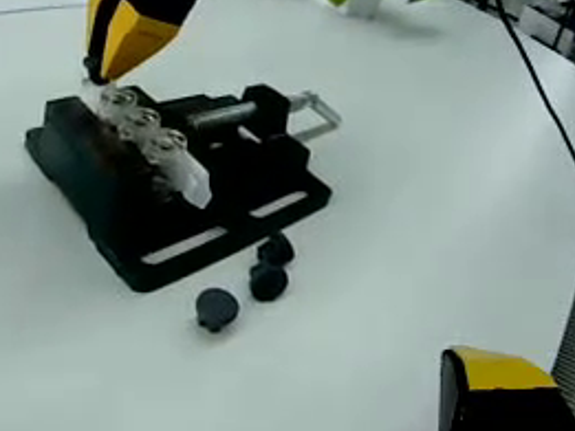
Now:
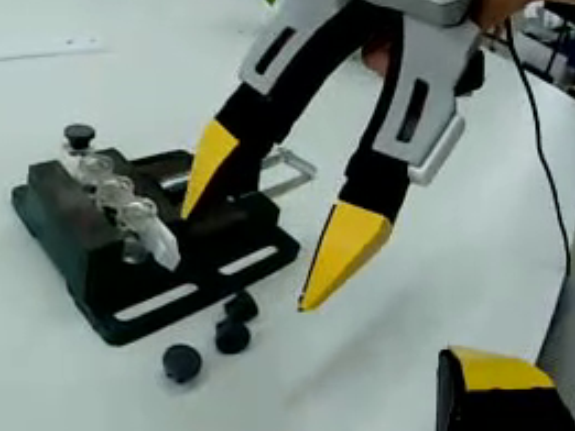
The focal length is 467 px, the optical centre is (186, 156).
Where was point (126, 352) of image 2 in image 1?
[154, 298]
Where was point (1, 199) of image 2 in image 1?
[14, 143]
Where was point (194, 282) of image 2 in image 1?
[224, 226]
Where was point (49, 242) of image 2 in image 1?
[68, 184]
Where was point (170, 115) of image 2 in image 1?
[189, 63]
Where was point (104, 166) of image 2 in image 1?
[127, 99]
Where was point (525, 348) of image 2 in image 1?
[557, 306]
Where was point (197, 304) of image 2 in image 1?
[228, 248]
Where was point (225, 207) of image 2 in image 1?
[253, 149]
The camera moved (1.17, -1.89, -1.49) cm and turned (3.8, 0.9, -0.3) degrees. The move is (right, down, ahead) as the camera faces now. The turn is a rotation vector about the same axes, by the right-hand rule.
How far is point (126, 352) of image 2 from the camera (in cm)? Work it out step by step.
Match in image 1: (154, 298)
Lens distortion: too large to triangulate
Depth by eye ≈ 21.7 cm
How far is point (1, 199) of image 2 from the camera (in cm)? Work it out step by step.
Match in image 1: (14, 143)
Lens distortion: too large to triangulate
Depth by eye ≈ 30.0 cm
